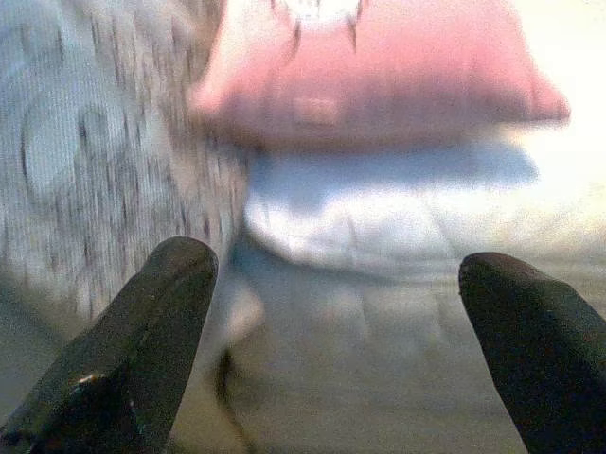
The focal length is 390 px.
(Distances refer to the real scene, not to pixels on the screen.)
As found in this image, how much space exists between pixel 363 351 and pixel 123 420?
40.2cm

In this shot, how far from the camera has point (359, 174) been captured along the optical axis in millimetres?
338

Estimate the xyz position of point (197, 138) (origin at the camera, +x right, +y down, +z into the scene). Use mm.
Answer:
(-76, -62, 270)

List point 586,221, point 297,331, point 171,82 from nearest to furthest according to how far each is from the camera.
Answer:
1. point 171,82
2. point 586,221
3. point 297,331

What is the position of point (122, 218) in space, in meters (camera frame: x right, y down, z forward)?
(-0.096, -0.005, 0.202)

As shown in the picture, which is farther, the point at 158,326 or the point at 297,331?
the point at 297,331

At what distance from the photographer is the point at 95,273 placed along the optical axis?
194 mm

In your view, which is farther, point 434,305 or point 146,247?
point 434,305

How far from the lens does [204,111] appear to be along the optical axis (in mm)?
272

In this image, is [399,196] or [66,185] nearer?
[66,185]

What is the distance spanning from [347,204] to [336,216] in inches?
0.54

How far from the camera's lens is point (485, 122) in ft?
0.996

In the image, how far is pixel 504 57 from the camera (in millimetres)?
277

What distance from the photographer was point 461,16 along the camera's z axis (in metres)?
0.271

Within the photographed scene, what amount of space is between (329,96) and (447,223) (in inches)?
5.85

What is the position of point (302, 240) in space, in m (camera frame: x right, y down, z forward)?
(-0.003, 0.011, 0.329)

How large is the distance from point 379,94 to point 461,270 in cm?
20.0

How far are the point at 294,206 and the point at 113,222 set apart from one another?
160mm

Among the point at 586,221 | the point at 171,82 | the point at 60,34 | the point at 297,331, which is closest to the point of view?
the point at 60,34

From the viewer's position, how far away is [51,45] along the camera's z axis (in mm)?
179

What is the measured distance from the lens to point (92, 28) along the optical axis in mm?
201

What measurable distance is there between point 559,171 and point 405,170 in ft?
0.430

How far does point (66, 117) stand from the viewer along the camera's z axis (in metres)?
0.183
